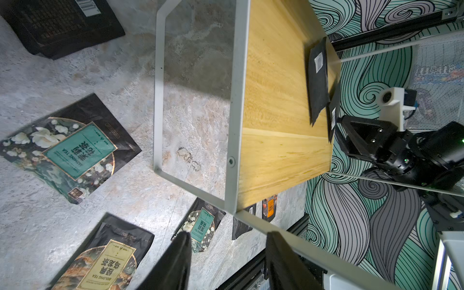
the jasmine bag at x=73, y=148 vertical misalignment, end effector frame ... up: 1.1 centimeters
